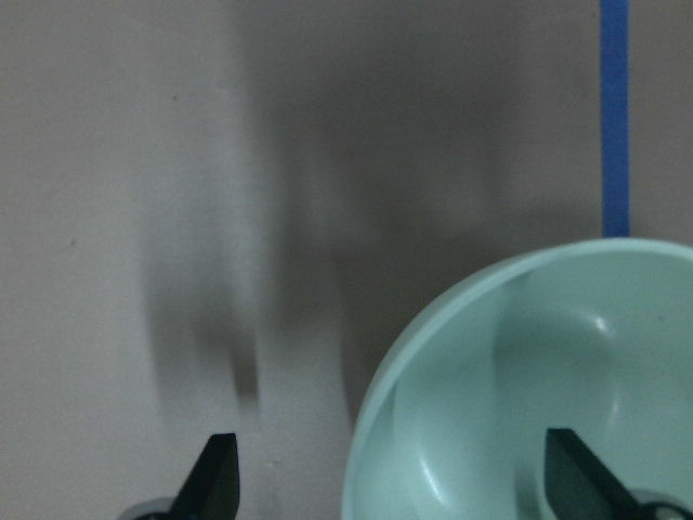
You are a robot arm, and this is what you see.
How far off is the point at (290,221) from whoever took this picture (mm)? 168mm
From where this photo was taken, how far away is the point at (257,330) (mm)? 172mm
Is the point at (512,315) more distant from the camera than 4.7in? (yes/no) yes
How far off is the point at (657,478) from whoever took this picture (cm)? 16.9cm
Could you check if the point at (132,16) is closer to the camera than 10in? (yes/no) yes
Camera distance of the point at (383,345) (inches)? 7.0in
